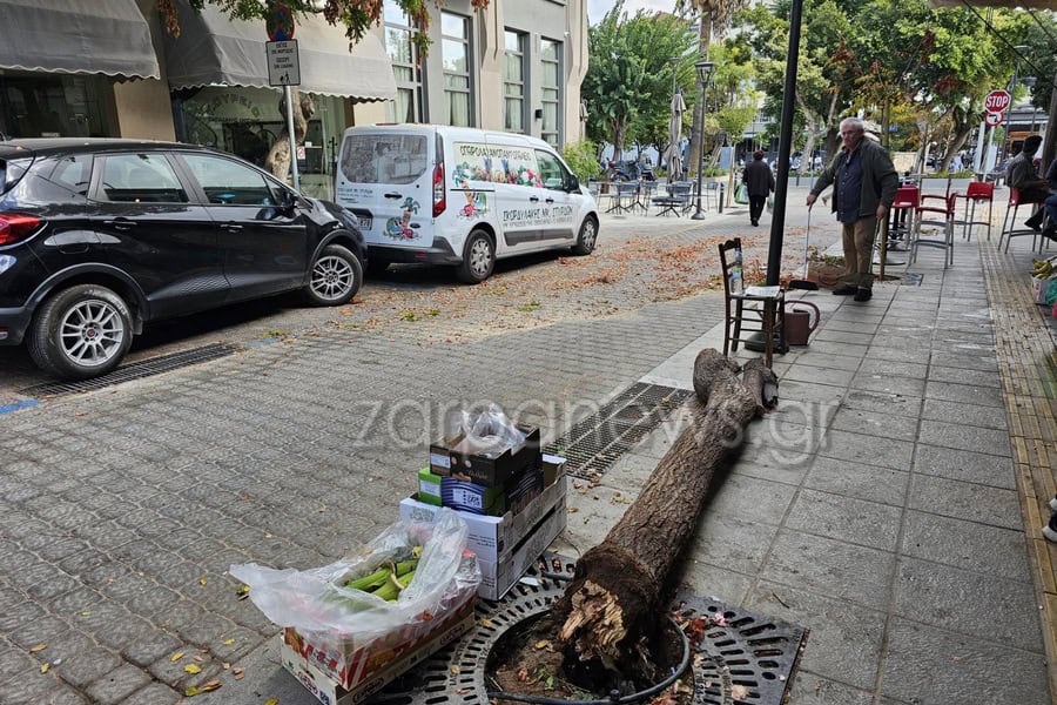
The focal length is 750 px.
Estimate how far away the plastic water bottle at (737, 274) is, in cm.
609.0
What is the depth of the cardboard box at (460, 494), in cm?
297.7
